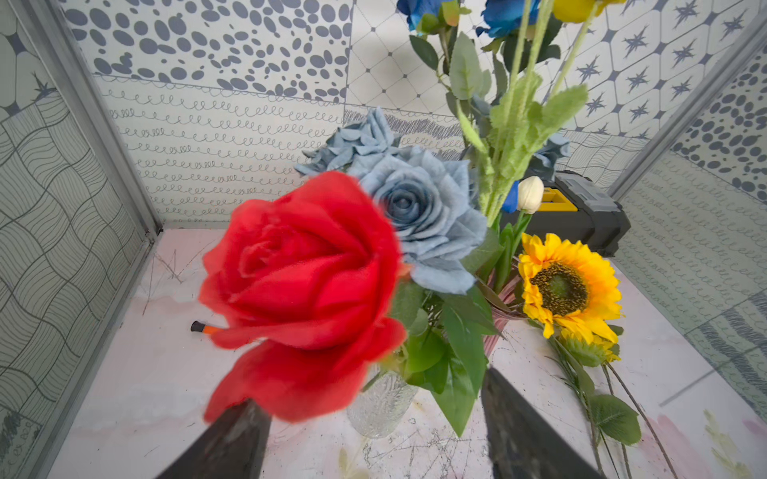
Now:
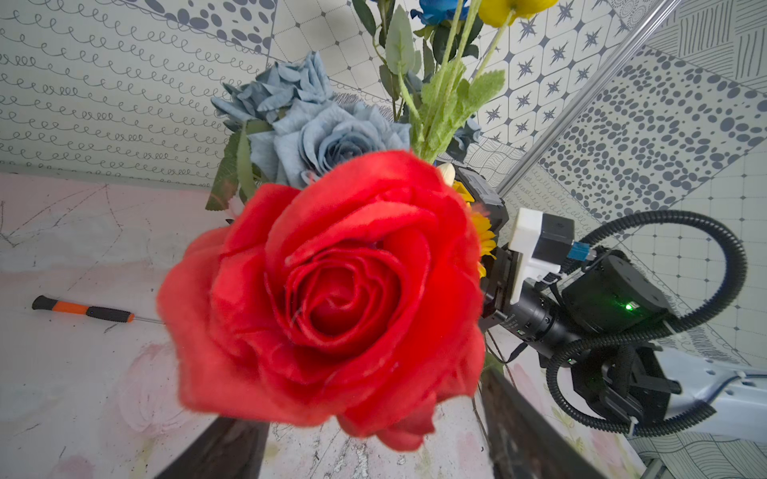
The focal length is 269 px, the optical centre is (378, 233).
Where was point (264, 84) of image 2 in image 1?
[330, 148]
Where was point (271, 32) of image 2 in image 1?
[346, 82]
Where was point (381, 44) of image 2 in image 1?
[445, 73]
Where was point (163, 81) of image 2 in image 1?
[267, 143]
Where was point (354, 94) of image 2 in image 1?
[426, 119]
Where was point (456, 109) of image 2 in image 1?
[529, 134]
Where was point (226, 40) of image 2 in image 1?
[311, 99]
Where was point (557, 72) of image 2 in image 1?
[688, 34]
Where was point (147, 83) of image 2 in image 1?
[257, 147]
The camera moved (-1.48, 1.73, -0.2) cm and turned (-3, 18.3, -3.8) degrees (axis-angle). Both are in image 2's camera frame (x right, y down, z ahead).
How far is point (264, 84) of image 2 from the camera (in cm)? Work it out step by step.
Match in image 1: (330, 148)
Lens distortion: small, but non-square pixels can throw off triangulation
Estimated depth: about 16.0 cm
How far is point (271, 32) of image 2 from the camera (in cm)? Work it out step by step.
Match in image 1: (346, 82)
Lens distortion: small, but non-square pixels can throw off triangulation
Estimated depth: about 42.3 cm
